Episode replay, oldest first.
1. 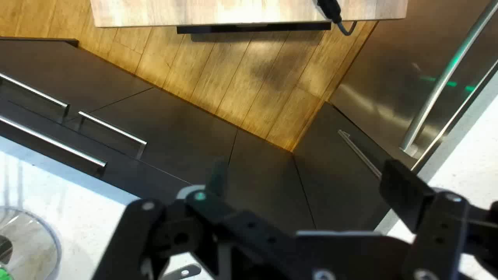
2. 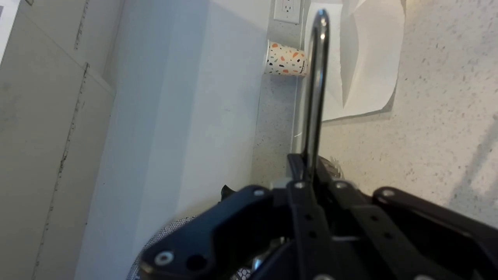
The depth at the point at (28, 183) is nineteen inches.
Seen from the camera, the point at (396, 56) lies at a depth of thirteen inches.
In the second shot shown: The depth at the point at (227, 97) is thirty-two inches.
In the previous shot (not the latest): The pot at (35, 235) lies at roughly twenty inches from the camera.
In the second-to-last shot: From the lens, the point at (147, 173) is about twenty-six inches away.
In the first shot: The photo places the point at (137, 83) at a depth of forty-eight inches.
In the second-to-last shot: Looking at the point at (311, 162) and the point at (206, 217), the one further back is the point at (311, 162).
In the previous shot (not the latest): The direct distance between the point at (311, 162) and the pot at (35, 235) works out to thirty-three inches.
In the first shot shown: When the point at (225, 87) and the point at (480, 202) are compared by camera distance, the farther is the point at (225, 87).
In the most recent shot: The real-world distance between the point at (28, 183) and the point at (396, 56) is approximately twenty-three inches.
